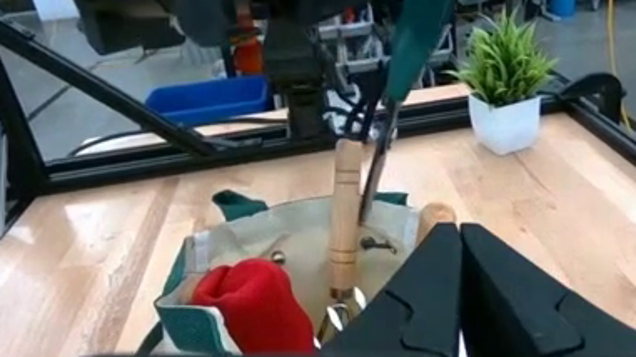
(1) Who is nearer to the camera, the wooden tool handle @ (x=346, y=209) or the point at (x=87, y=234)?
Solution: The wooden tool handle @ (x=346, y=209).
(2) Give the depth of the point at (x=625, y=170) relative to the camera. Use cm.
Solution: 56.8 cm.
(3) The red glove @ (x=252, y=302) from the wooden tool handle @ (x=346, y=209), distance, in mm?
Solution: 84 mm.
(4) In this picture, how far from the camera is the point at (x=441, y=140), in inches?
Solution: 28.1 in.
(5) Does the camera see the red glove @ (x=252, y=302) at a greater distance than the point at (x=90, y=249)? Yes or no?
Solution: No.
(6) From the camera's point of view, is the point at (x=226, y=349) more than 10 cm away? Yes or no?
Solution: Yes.
